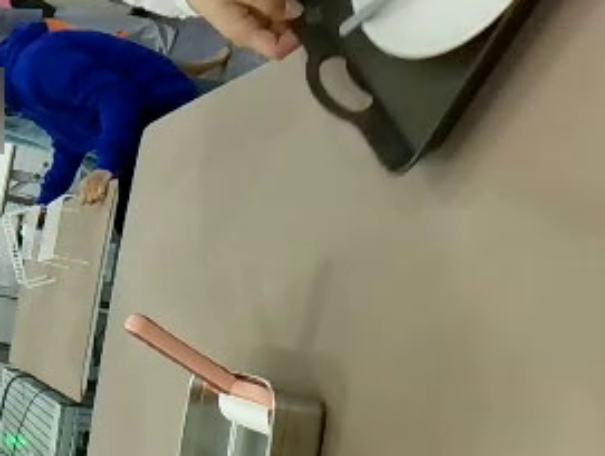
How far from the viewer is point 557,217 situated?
0.50 metres

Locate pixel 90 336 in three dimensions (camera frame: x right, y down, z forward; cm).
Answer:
(-56.7, 28.5, 210.0)

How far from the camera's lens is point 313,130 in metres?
0.80

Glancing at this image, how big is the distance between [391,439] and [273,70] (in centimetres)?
48.3

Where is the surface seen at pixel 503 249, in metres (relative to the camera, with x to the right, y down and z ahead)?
(0.136, 0.013, 0.536)

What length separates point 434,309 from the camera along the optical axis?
1.916 feet

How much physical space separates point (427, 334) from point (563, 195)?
151mm

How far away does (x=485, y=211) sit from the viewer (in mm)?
559

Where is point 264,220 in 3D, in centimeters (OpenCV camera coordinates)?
(-4.0, -0.8, 85.1)

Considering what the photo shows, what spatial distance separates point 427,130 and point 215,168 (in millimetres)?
450

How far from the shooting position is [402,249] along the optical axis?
24.91 inches

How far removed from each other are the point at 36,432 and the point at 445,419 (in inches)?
82.20

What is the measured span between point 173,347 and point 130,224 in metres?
0.61

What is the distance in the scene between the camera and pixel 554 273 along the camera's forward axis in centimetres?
48.9

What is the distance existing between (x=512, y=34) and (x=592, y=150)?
12.5cm

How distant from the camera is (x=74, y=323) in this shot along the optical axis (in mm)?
2259

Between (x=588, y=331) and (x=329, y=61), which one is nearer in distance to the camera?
(x=588, y=331)

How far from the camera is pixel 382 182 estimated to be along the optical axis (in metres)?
0.68

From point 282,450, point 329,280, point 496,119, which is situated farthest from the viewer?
point 329,280

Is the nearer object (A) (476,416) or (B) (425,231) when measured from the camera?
(A) (476,416)

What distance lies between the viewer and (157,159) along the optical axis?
1.21 metres

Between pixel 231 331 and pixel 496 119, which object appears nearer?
pixel 496 119

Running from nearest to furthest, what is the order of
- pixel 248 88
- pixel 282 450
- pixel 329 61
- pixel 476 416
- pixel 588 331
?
pixel 588 331 < pixel 476 416 < pixel 282 450 < pixel 329 61 < pixel 248 88
